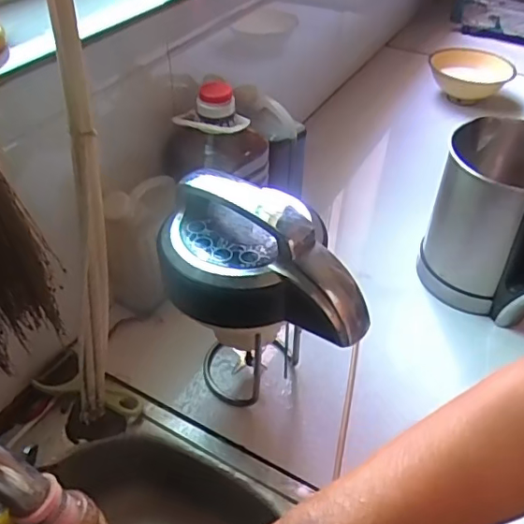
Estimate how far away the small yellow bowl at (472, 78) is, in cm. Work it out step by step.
Edges: (431, 72), (516, 72)
Actual size ≈ 19.5 cm
Apparent size = 516 - 431 = 85 px
Focal length ≈ 530 px
Distance from the camera = focal length · actual size / apparent size = 530 · 19.5 / 85 = 121.6 cm
